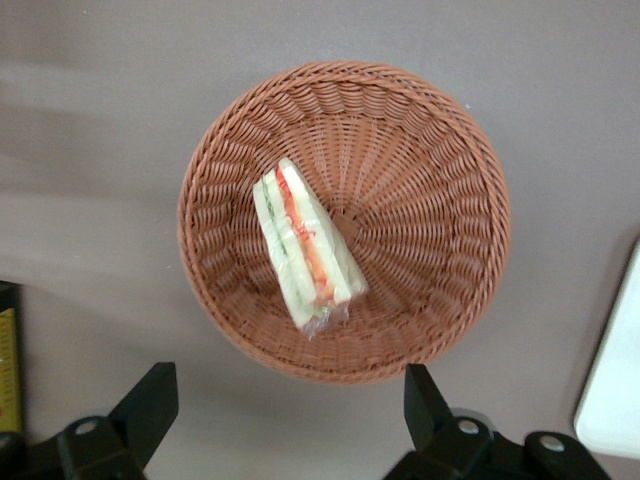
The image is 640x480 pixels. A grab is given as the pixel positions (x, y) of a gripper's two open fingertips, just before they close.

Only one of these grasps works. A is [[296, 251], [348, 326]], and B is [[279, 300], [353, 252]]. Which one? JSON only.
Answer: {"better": "B", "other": "slips"}

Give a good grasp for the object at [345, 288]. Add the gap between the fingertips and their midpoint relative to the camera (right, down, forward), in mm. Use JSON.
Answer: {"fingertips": [[260, 279], [352, 237]], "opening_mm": 82, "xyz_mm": [-14, 11, 306]}

